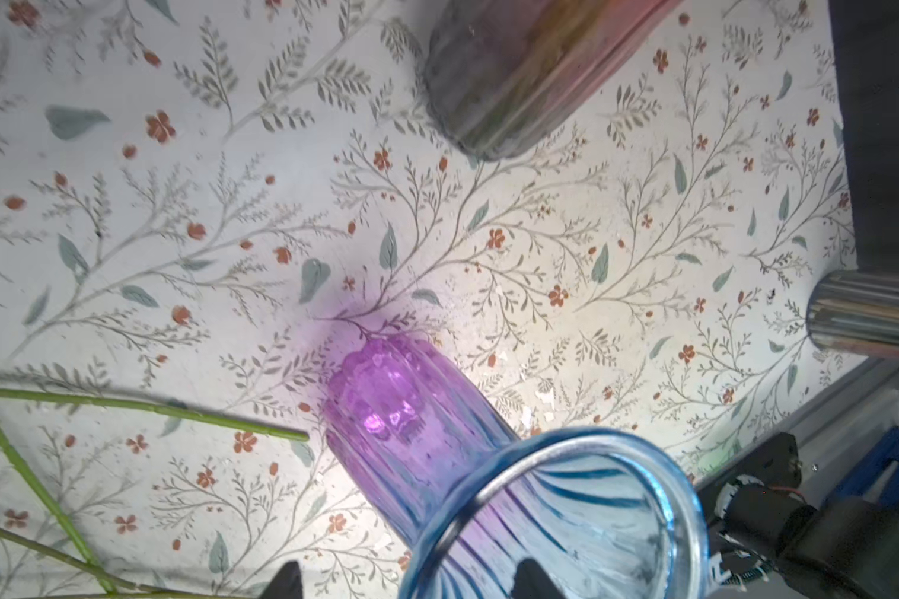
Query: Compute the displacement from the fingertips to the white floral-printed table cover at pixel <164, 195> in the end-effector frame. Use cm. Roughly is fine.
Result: left 15 centimetres, up 6 centimetres, forward 21 centimetres
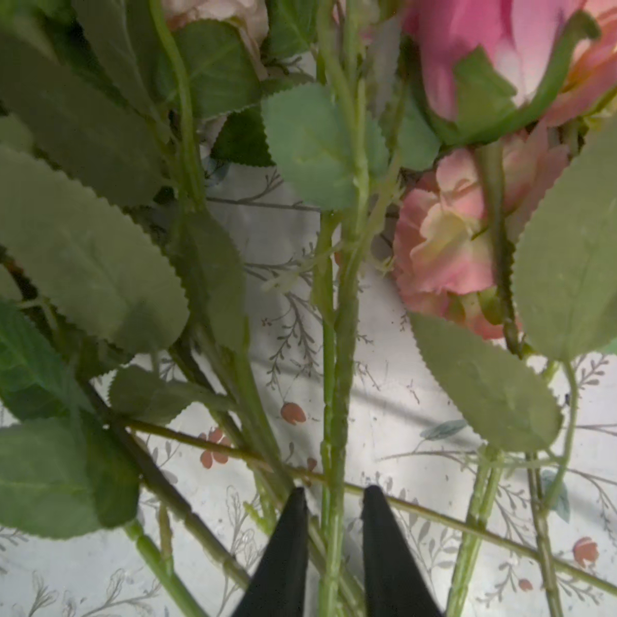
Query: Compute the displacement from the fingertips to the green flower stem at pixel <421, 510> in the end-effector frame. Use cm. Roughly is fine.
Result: right 4 centimetres, down 6 centimetres, forward 4 centimetres
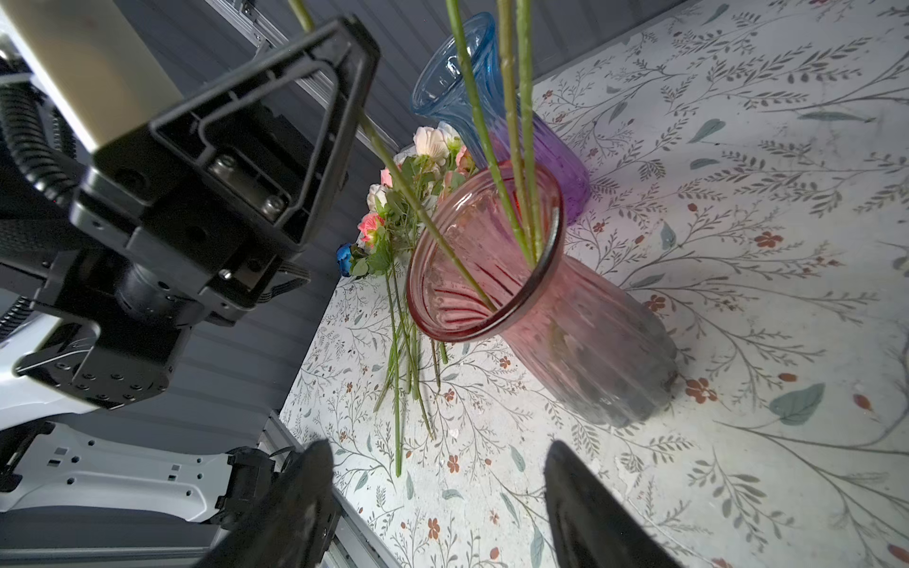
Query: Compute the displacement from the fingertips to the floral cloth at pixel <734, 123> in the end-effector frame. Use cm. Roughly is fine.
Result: right 29 centimetres, up 7 centimetres, forward 28 centimetres
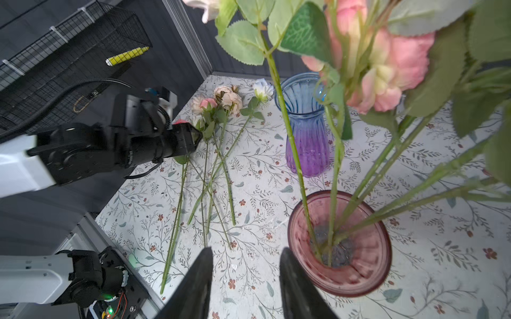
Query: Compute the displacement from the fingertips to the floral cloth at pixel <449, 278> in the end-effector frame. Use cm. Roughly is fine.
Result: right 34 centimetres, down 22 centimetres, forward 11 centimetres
